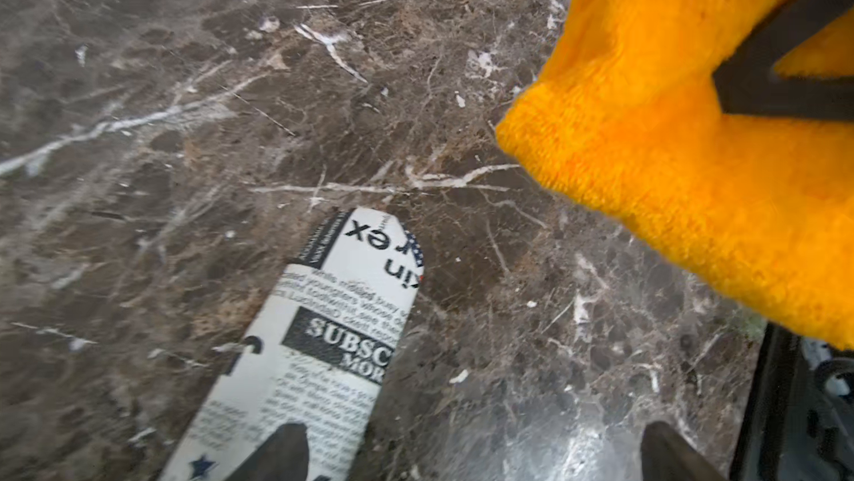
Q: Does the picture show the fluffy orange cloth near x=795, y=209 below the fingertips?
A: No.
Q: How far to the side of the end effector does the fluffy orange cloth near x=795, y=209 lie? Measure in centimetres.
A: Right 9.2 centimeters.
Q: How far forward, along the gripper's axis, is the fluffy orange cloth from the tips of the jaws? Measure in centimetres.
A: 3.8 centimeters.
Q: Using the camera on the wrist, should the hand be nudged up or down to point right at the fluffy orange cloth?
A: Up.
